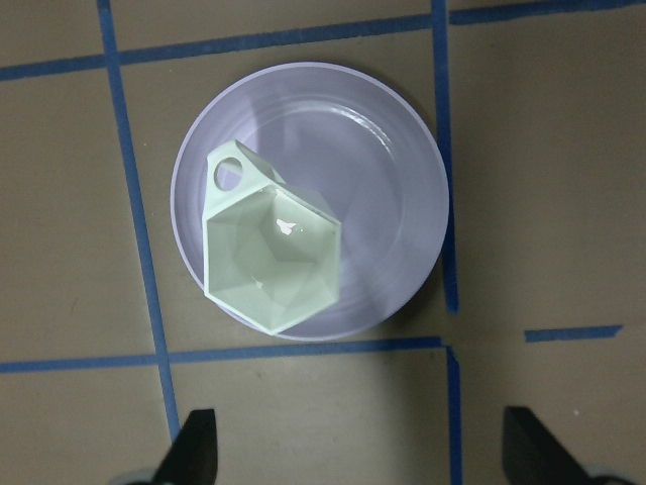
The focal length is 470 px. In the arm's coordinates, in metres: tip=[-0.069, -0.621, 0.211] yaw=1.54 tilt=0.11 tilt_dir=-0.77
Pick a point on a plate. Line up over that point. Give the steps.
Plate: at (341, 136)
Where the gripper would land: (361, 269)
Error right in the image ≈ -0.015 m
Error up in the image ≈ 0.100 m
Image right, in the arm's axes = (cos(yaw), sin(yaw)) = (cos(1.54), sin(1.54)) = (0.031, 1.000)
Image up, in the arm's axes = (-sin(yaw), cos(yaw)) = (-1.000, 0.031)
Move = error right · image right + error up · image up = -0.015 · (0.031, 1.000) + 0.100 · (-1.000, 0.031) = (-0.100, -0.012) m
Goal = tip + move = (-0.069, -0.621) + (-0.100, -0.012) = (-0.169, -0.633) m
Distance to move = √((-0.100)² + (-0.012)²) = 0.101 m
Lined up already (within 0.02 m)? 0.101 ≥ 0.02, so no
